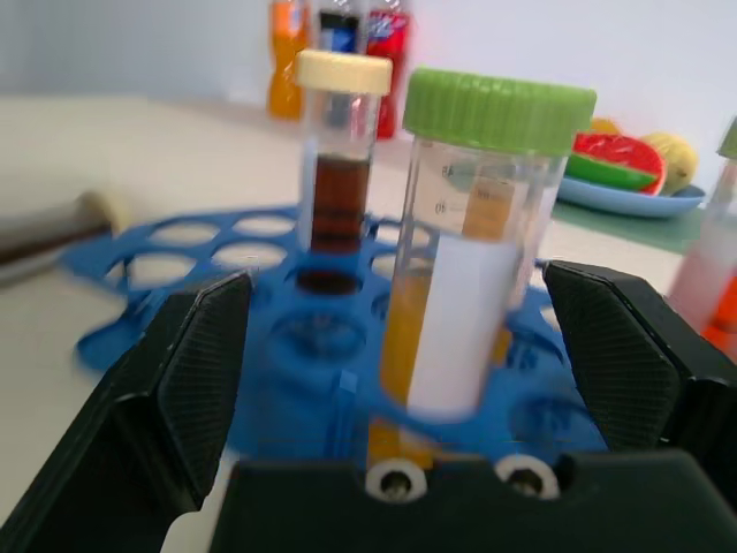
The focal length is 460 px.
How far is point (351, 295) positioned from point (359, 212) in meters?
0.042

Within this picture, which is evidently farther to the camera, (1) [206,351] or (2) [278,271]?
(2) [278,271]

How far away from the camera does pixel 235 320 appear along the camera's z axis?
0.093 m

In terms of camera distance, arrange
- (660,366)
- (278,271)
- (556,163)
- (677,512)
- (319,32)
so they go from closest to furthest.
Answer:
1. (677,512)
2. (660,366)
3. (556,163)
4. (278,271)
5. (319,32)

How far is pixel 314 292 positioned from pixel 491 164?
0.313 ft

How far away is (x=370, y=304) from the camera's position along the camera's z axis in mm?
160

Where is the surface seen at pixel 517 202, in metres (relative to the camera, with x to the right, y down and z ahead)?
(0.029, -0.014, 0.089)

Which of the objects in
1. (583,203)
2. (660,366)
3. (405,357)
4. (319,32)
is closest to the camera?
(660,366)

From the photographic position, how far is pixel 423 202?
97mm

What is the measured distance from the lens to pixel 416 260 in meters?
0.102

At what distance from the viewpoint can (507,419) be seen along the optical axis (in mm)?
116

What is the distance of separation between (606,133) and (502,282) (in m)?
0.547

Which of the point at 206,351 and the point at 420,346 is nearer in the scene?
the point at 206,351

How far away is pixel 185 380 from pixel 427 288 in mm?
54

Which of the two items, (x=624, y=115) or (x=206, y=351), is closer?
(x=206, y=351)

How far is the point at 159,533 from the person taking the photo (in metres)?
0.065

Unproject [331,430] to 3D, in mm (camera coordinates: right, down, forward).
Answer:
(-10, 42, 122)

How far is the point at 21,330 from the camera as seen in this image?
18.9cm

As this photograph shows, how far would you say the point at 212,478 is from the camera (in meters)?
0.074

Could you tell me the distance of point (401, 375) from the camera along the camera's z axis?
0.114 meters

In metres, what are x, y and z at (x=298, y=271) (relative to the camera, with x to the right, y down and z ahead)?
(-0.026, -0.001, 0.179)

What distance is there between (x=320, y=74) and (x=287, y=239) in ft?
0.229

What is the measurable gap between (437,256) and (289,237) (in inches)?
4.53
